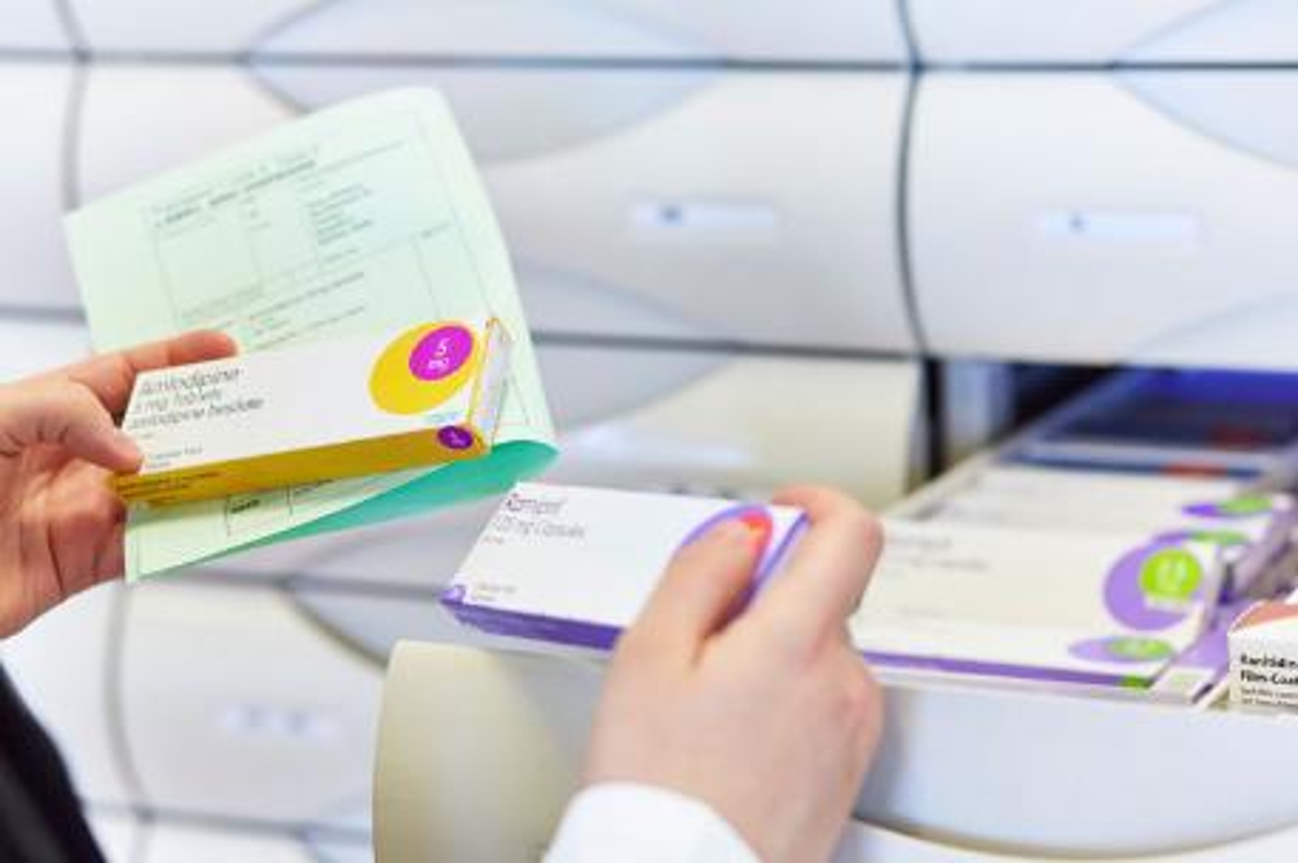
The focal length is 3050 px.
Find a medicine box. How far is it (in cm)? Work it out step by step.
Location: (316, 413)
Edges: (115, 481), (506, 376)
Span in pixels = √((506 - 115)² + (481 - 376)²) = 405 px
Real span ≈ 12.8 cm
Distance = focal length × real span / span in pixels = 3050 × 12.8 / 405 = 96.4 cm
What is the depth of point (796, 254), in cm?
119.6
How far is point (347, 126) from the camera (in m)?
1.056
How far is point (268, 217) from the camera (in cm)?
105.1
